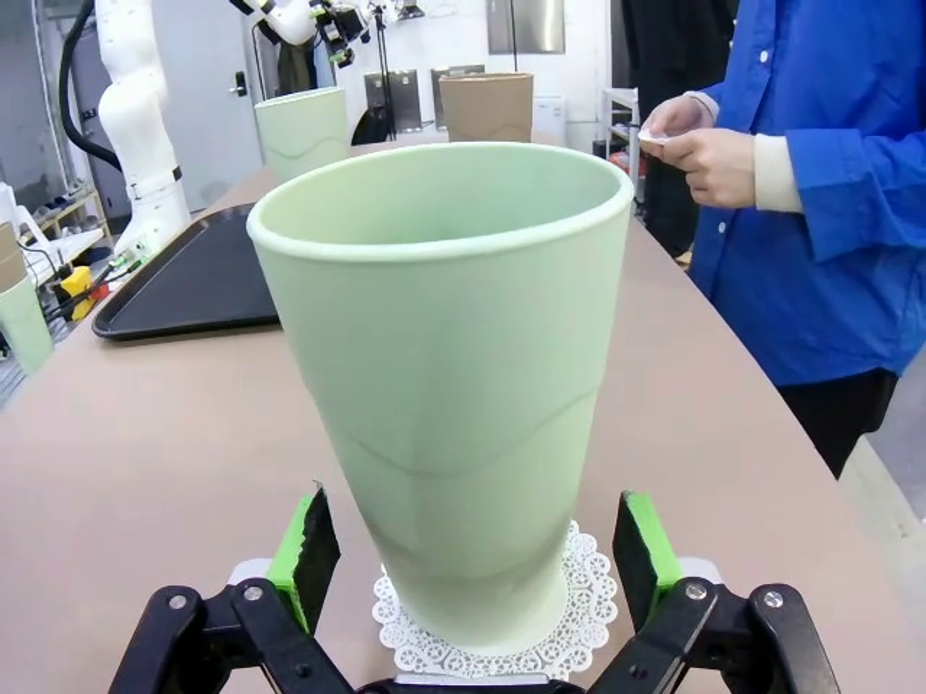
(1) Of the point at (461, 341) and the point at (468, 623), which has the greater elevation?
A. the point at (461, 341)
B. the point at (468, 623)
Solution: A
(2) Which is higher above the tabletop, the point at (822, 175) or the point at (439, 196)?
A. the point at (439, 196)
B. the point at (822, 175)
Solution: A
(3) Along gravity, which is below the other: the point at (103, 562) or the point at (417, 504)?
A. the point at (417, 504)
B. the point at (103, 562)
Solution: B
